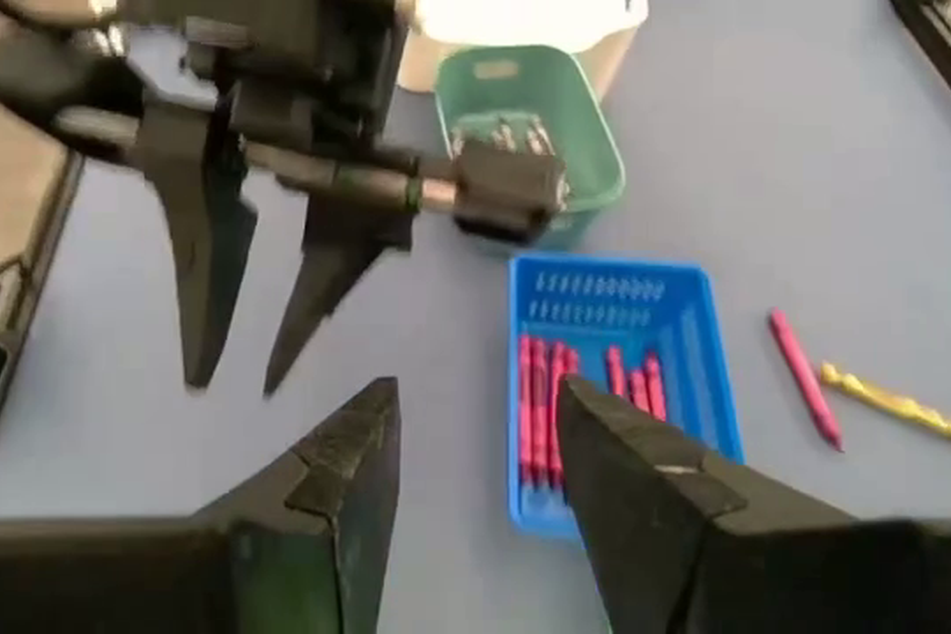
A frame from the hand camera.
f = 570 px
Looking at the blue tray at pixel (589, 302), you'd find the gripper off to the left in this shot.
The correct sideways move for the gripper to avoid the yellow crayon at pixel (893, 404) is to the left.
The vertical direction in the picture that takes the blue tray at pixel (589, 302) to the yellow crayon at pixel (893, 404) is down.
